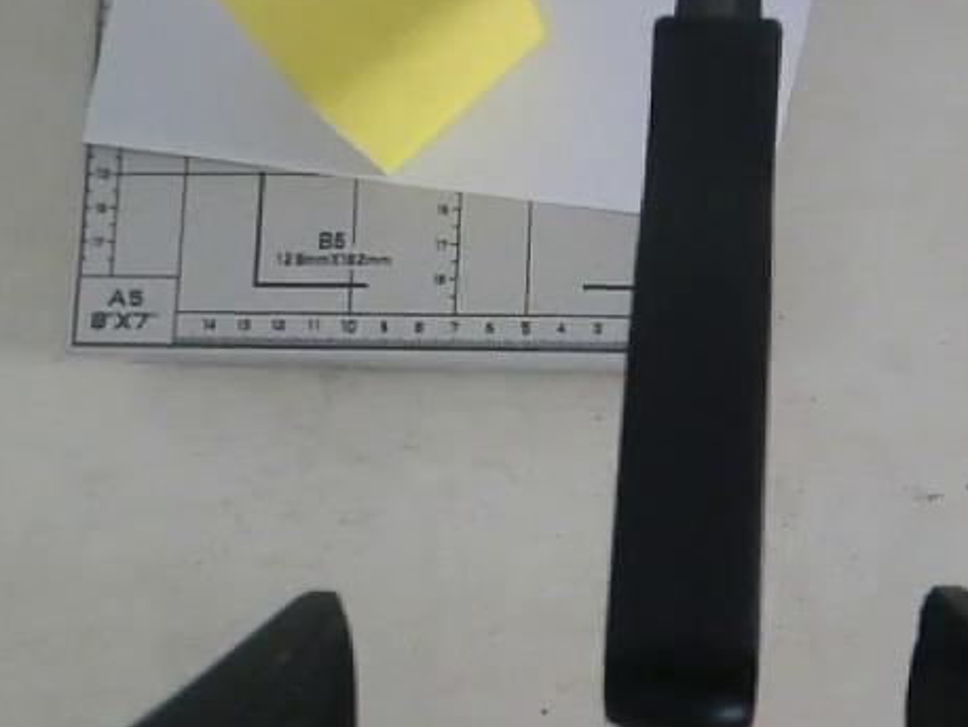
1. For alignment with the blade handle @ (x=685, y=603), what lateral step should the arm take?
0.006 m to the right
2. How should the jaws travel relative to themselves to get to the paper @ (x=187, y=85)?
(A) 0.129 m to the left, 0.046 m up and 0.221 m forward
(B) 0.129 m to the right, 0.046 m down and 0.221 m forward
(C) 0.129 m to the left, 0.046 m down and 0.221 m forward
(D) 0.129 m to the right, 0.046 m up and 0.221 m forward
A
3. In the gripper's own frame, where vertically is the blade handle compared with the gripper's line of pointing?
0.005 m up
